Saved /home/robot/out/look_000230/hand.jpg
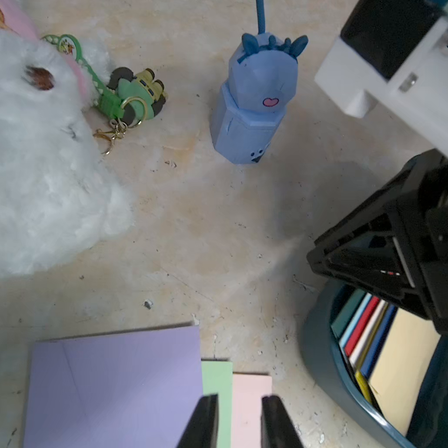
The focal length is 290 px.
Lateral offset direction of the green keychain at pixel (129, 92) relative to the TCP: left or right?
left
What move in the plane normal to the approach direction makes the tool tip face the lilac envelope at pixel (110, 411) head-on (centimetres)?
8.9 centimeters left / 9.3 centimeters down
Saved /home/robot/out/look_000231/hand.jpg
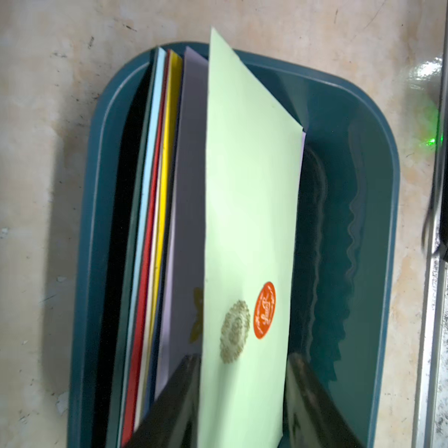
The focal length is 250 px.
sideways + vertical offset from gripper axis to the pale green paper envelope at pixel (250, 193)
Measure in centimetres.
0.1 centimeters right / 5.3 centimeters up
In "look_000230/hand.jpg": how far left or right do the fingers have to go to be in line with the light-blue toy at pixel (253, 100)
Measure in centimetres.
0.8 centimeters right
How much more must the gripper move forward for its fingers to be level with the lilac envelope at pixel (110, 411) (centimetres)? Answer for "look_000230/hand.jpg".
around 6.4 centimeters
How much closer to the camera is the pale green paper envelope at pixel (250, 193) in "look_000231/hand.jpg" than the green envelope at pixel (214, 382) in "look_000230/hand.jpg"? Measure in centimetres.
11.7 centimeters
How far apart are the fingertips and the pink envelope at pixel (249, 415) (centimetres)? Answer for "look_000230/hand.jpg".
around 14.2 centimeters
